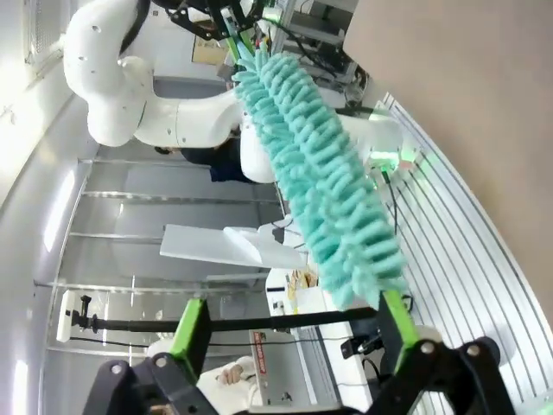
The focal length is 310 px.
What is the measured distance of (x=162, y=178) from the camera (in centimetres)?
354.0

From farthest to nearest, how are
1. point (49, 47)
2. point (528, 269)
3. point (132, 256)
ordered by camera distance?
1. point (132, 256)
2. point (49, 47)
3. point (528, 269)

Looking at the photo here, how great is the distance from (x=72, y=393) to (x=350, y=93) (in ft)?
10.413

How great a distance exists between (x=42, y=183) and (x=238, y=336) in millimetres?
2222

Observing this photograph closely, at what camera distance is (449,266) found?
575 millimetres

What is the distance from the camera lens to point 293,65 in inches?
10.40

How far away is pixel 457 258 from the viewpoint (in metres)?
0.559

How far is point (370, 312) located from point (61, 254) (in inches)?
113.96

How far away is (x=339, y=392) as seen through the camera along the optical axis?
0.755m

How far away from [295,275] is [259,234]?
0.203m

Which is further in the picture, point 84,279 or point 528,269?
point 84,279

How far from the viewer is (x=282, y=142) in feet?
0.830

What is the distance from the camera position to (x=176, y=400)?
0.077m

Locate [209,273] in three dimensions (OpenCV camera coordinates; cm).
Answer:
(-66.4, 58.9, 296.6)

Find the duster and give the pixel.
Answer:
(320, 182)

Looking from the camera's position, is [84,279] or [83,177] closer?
[84,279]

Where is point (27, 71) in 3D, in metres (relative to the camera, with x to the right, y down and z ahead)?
(-1.871, -1.066, 1.591)

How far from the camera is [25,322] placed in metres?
1.799
